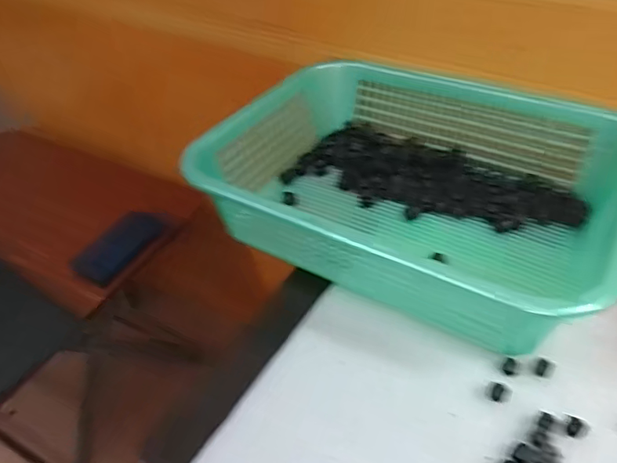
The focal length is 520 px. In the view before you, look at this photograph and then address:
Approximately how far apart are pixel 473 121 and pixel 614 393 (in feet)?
1.066

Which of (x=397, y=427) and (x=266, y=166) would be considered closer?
(x=397, y=427)

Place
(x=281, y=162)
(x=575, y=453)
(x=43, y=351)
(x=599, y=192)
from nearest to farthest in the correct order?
(x=575, y=453)
(x=599, y=192)
(x=281, y=162)
(x=43, y=351)

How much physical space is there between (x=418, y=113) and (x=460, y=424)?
0.371m

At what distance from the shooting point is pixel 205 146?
51.3 centimetres

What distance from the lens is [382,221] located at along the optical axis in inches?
21.64

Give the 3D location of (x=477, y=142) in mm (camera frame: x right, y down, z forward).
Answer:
(196, -103, 608)

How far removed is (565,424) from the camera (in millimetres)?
382

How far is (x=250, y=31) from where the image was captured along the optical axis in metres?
1.025

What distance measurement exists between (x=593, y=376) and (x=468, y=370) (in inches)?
3.75

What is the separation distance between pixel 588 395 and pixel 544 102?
0.305 m

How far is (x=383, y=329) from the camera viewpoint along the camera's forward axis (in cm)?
46.3

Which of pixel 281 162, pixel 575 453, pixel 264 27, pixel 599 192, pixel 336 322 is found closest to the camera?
pixel 575 453

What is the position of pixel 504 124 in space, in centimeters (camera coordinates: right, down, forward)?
(21.8, -12.0, 58.7)

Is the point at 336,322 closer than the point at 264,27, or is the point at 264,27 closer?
the point at 336,322

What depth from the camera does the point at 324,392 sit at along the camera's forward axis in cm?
41.1

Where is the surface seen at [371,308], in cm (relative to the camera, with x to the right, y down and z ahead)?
(5.8, 7.1, 47.9)

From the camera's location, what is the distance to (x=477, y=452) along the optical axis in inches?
14.70

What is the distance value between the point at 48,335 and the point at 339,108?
1.606ft

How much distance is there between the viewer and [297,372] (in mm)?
421

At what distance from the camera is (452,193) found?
57.3 centimetres

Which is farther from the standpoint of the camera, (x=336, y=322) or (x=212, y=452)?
(x=336, y=322)

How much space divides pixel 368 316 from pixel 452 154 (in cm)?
25.3
